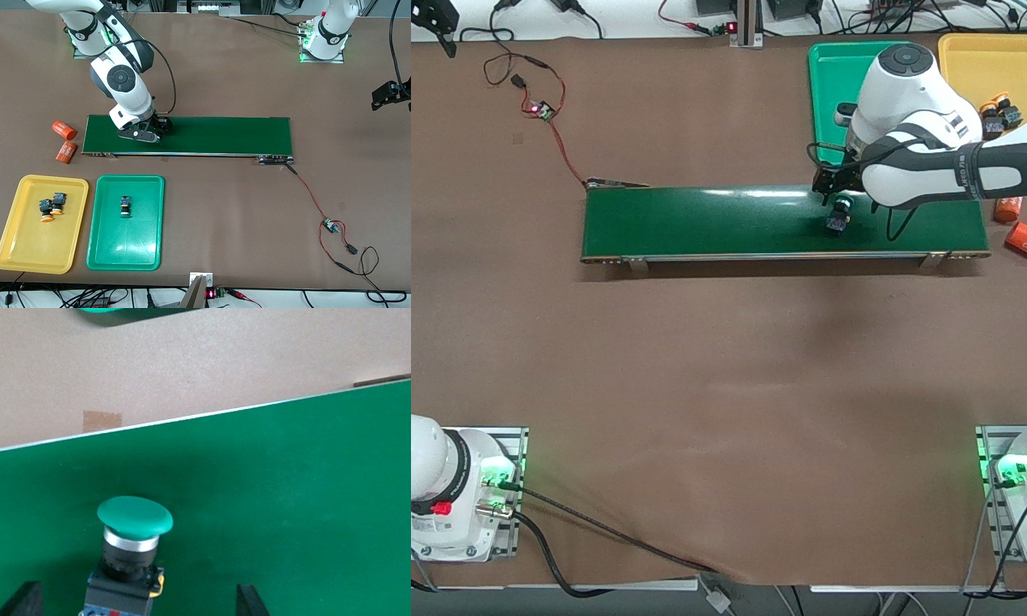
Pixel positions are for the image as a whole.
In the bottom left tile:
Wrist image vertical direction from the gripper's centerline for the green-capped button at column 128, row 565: up
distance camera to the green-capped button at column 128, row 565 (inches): 6
